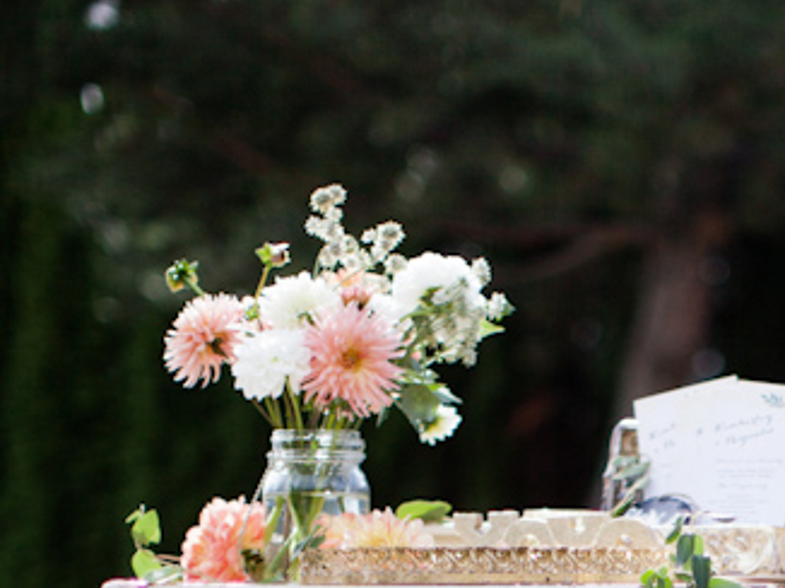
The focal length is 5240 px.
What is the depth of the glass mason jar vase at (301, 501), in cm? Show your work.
Opposite edges: (289, 428), (289, 581)
True span ≈ 12.8 cm
Apparent span = 581 - 428 = 153 px
Distance from the camera = focal length × true span / apparent span = 5240 × 12.8 / 153 = 438.4 cm
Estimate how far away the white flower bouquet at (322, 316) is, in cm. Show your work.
Opposite edges: (167, 274), (460, 416)
True span ≈ 27.5 cm
Apparent span = √((460 - 167)² + (416 - 274)²) = 326 px
Distance from the camera = focal length × true span / apparent span = 5240 × 27.5 / 326 = 442.0 cm
